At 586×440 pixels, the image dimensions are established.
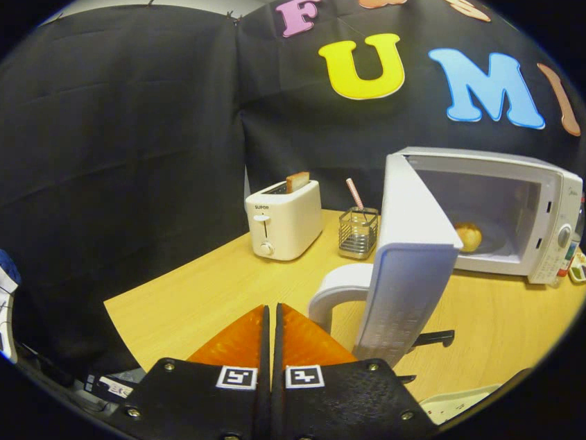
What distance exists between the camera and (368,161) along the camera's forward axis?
702mm

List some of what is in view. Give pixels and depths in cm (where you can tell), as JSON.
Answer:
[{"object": "round golden bread roll", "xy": [469, 236], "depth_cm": 31.9}, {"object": "curved white handle", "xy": [336, 291]}, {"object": "enamelled microwave", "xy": [492, 215]}, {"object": "pale wooden worktop", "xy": [187, 298], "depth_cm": 38.1}]

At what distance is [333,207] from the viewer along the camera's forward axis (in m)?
0.842

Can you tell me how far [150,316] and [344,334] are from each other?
1.109 ft

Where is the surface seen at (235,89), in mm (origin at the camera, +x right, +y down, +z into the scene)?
(-254, -693, 860)

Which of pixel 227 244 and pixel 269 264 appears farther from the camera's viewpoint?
pixel 227 244

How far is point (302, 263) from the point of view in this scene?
1.574ft

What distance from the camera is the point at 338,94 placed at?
66.8 centimetres

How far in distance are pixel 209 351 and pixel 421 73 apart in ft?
2.712

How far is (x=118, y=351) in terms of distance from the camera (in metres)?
0.571

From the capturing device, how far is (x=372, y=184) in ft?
2.372

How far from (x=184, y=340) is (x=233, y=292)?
145mm

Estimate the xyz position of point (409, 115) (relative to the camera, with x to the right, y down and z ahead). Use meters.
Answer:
(0.364, -0.362, 0.561)

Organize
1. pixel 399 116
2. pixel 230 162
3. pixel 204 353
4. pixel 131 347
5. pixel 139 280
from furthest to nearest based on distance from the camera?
1. pixel 230 162
2. pixel 139 280
3. pixel 399 116
4. pixel 131 347
5. pixel 204 353

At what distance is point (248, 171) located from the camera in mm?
1038

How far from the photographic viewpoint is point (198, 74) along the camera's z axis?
0.702 meters

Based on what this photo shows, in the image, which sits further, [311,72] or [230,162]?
[230,162]

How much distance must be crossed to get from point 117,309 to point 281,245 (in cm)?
39.7
